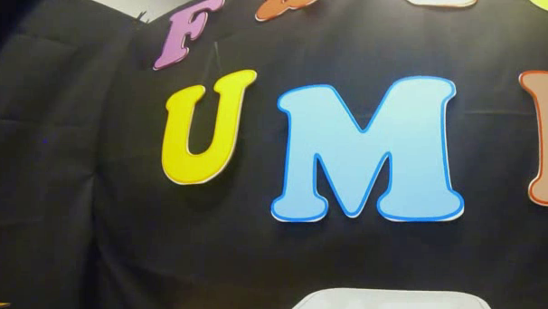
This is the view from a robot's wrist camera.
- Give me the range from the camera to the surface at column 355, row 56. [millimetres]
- About 546 mm.
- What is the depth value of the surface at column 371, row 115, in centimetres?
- About 48.6 cm.
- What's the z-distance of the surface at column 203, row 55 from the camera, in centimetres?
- About 79.3 cm.
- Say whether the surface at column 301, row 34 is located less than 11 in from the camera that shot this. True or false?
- False.
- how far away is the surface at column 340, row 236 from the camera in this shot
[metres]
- About 0.472 m.
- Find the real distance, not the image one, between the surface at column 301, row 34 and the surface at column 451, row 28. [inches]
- About 13.1 in.
